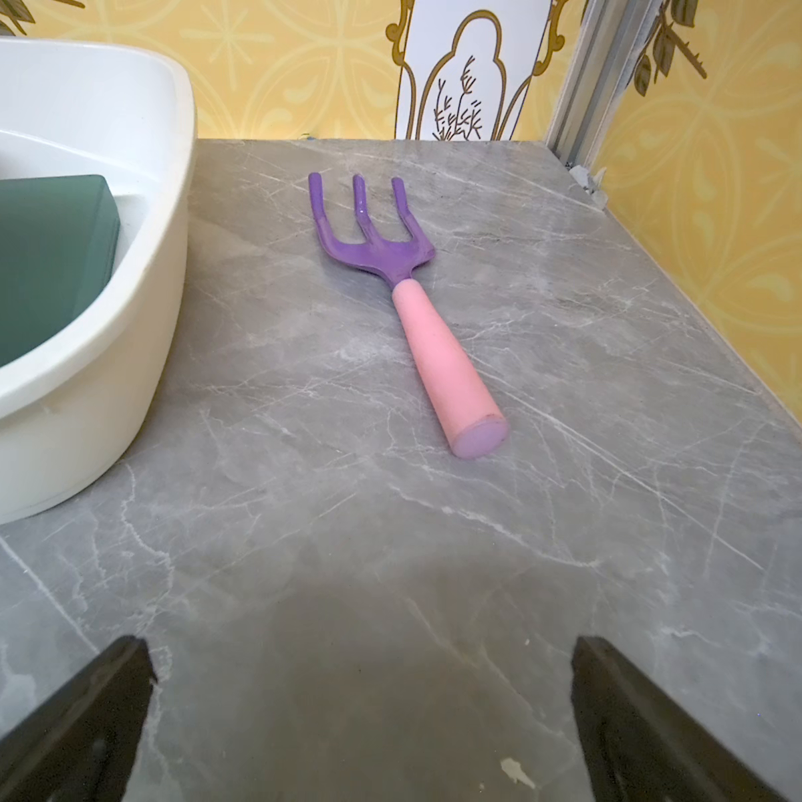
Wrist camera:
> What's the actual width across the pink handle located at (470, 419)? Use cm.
2.4 centimeters
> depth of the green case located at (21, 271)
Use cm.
21.7 centimeters
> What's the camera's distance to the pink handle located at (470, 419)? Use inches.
7.5 inches
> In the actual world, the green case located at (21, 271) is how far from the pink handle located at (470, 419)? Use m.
0.221 meters
